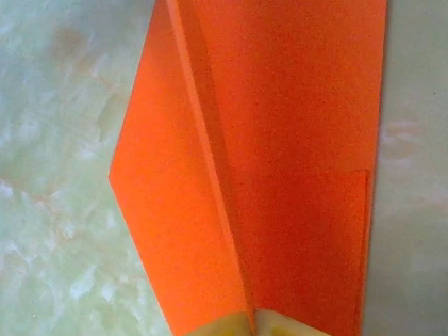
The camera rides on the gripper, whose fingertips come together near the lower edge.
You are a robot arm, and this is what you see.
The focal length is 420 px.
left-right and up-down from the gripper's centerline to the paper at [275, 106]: right by 6 millimeters, up by 40 millimeters
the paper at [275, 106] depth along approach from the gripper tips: 43 millimeters
